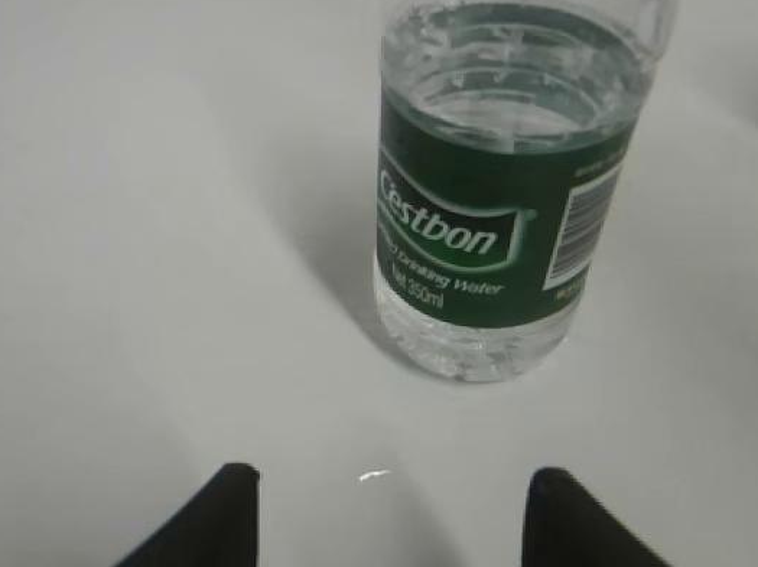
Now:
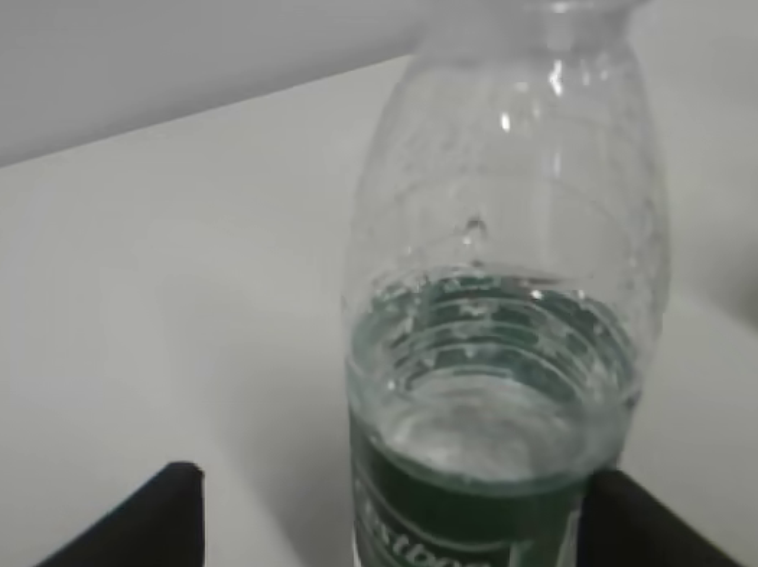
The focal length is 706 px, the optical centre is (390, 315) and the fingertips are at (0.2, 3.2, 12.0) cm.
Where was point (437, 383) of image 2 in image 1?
[463, 103]
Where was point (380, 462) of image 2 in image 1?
[407, 130]
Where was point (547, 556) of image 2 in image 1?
[548, 232]
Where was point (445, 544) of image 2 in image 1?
[458, 211]
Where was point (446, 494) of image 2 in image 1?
[465, 151]
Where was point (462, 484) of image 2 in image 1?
[477, 139]
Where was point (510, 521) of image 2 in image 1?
[518, 186]
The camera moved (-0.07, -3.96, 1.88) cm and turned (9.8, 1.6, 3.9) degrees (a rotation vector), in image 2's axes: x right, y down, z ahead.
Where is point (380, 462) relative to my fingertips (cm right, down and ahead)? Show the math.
In image 1: (407, 130)
Lens distortion: small
With the camera's turn undone = (407, 130) rotated by (-9.8, -1.6, -3.9) degrees = (379, 255)
Parallax in y = 255 - 462 = -207 px
Pixels from centre = 255 - 315 = -60 px
Depth = (focal length * move down - pixels from centre * move ahead) / parallax = (706 * (-3.96) - (-60) * 1.88) / (-207) = (-2795.76 - (-112.8)) / (-207) = -2682.96 / (-207) = 13.0 cm
Right of the camera = (x - centre x) * depth / focal length = (380 - 390) * 13.0 / 706 = -0.2 cm
Down from the camera = (y - centre y) * depth / focal length = (462 - 315) * 13.0 / 706 = 2.7 cm
Offset = (right, down, depth) - fingertips = (-0.2, 2.7, 13.0) - (0.2, 3.2, 12.0) = (-0.4, -0.5, 1.0) cm
If I closed now, would that point be between the fingertips? maybe
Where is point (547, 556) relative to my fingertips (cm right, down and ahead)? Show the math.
In image 1: (548, 232)
Lens distortion: small
With the camera's turn undone = (548, 232) rotated by (-9.8, -1.6, -3.9) degrees = (525, 343)
Parallax in y = 343 - 556 = -213 px
Pixels from centre = 343 - 315 = 28 px
Depth = (focal length * move down - pixels from centre * move ahead) / parallax = (706 * (-3.96) - 28 * 1.88) / (-213) = (-2795.76 - 52.64) / (-213) = -2848.4 / (-213) = 13.4 cm
Right of the camera = (x - centre x) * depth / focal length = (547 - 390) * 13.4 / 706 = 3.0 cm
Down from the camera = (y - centre y) * depth / focal length = (556 - 315) * 13.4 / 706 = 4.6 cm
Offset = (right, down, depth) - fingertips = (3.0, 4.6, 13.4) - (0.2, 3.2, 12.0) = (2.8, 1.4, 1.4) cm
If I closed now, would that point be between the fingertips? maybe
